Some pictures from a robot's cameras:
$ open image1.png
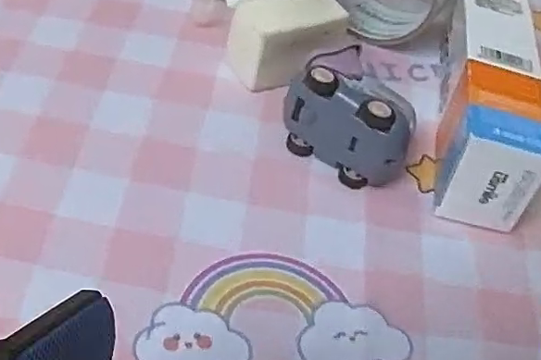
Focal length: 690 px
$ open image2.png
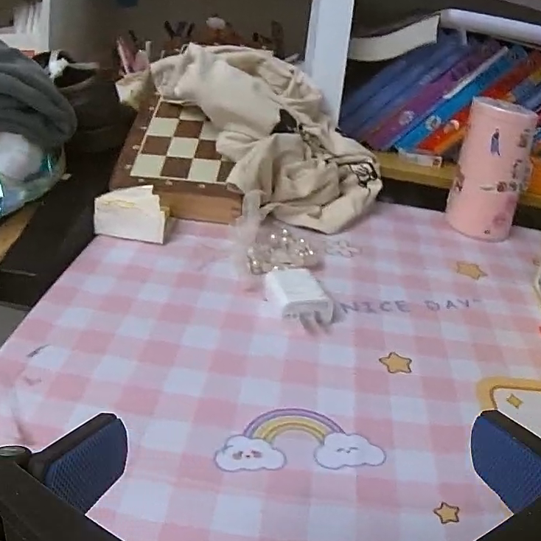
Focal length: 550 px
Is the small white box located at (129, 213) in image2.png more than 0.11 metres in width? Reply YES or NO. NO
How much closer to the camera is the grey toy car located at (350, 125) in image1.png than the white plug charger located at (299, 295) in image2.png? 0.134 metres
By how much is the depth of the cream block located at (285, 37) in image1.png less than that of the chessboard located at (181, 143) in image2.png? 0.259 metres
